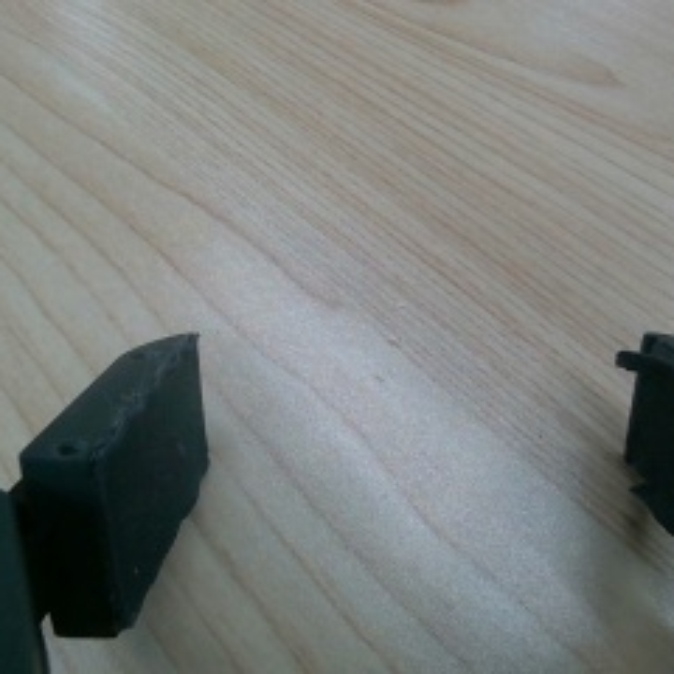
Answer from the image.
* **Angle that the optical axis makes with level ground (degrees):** 60
